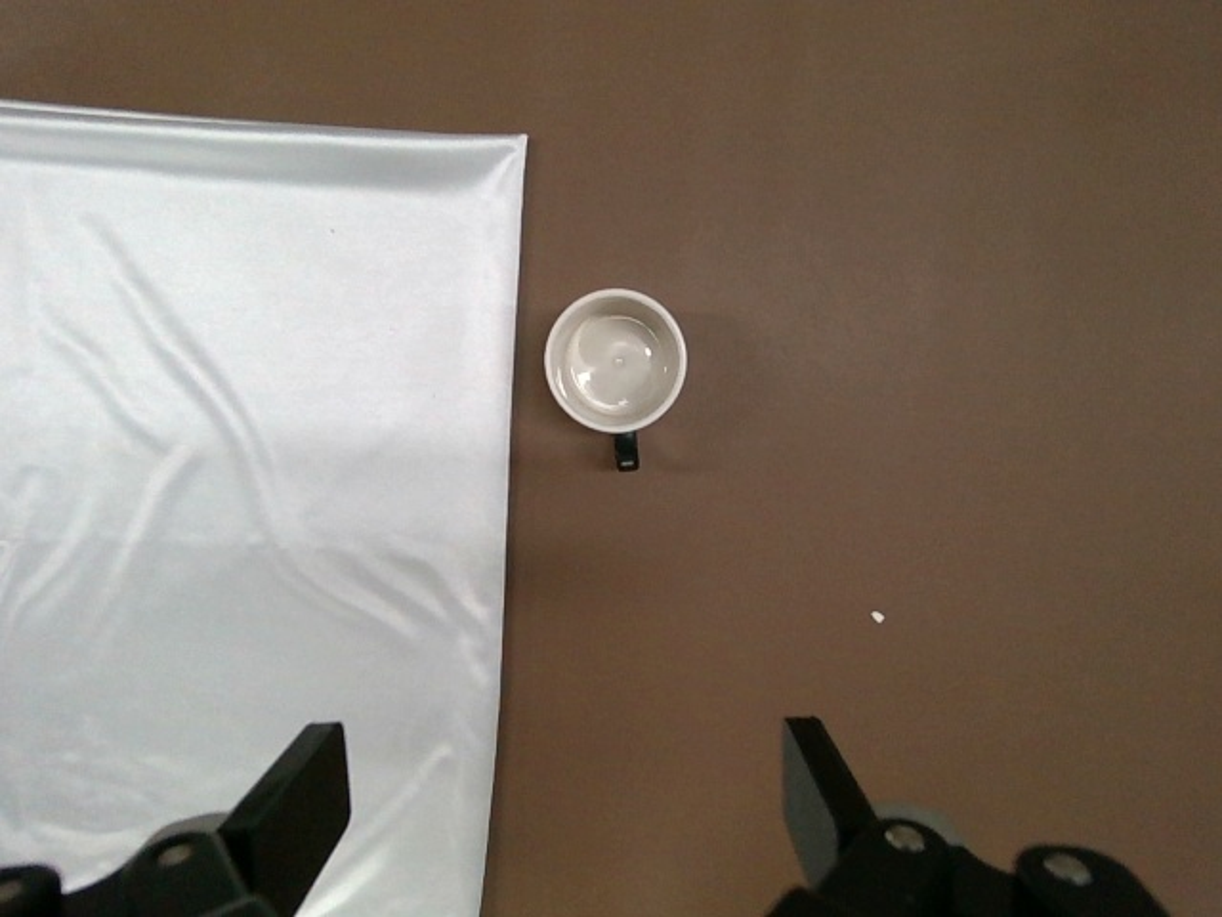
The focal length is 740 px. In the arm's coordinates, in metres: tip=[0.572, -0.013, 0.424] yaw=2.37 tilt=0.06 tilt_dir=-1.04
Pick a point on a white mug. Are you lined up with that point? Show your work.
White mug: pixel (615, 360)
Spot straight below the gripper: (626, 482)
Gap right in the picture ≈ -0.006 m
Gap up in the picture ≈ 0.096 m
Picture right, in the arm's axes = (cos(yaw), sin(yaw)) = (cos(2.37), sin(2.37)) = (-0.717, 0.697)
Picture up, in the arm's axes = (-sin(yaw), cos(yaw)) = (-0.697, -0.717)
Move = gap right × picture right + gap up × picture up = -0.006 × (-0.717, 0.697) + 0.096 × (-0.697, -0.717) = (-0.063, -0.073) m
New position = tip + move = (0.572, -0.013) + (-0.063, -0.073) = (0.509, -0.086) m
Distance to move = √((-0.063)² + (-0.073)²) = 0.096 m
Lined up (within 0.02 m)? 0.096 ≥ 0.02, so no
